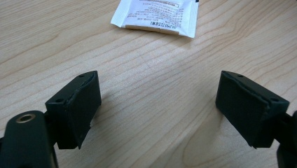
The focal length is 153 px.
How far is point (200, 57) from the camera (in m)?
0.118
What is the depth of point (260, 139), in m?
0.064
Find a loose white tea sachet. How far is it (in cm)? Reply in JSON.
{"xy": [157, 17], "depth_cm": 12.5}
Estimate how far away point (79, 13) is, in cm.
13.6
